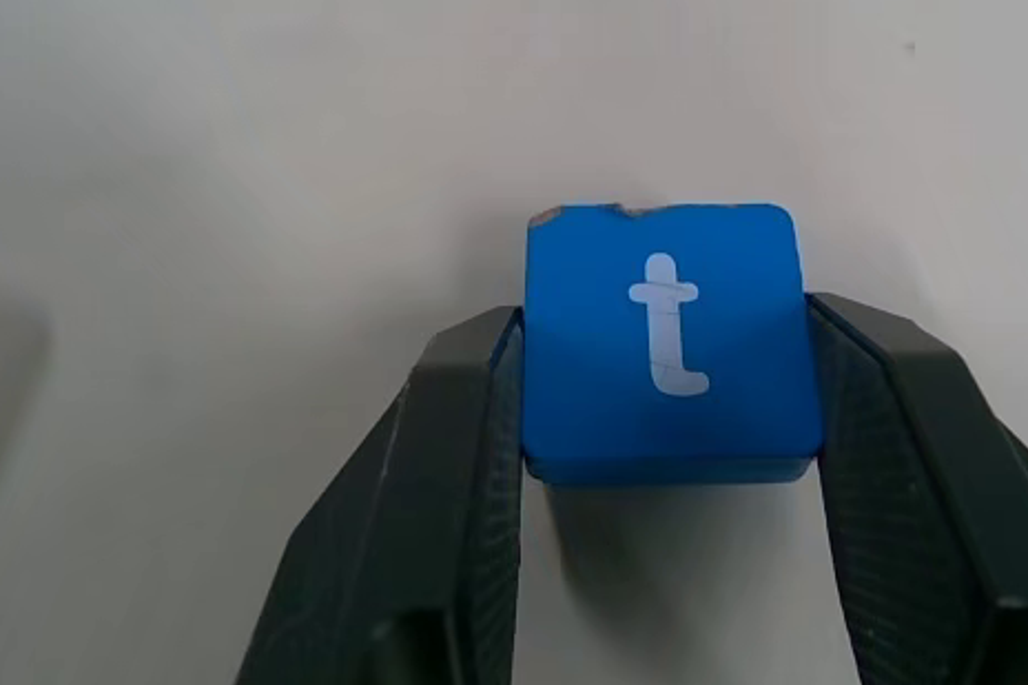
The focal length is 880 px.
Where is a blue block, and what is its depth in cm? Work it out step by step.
Position in the image: (667, 355)
Opposite edges: (669, 210), (673, 483)
Apparent size = √((673 − 669)² + (483 − 210)²) = 273 px
Real size ≈ 3.1 cm
Distance = focal length × real size ÷ apparent size = 880 × 3.1 ÷ 273 = 10.0 cm
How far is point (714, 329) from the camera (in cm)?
9.6
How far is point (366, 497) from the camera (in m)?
0.067
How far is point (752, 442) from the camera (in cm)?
8.9
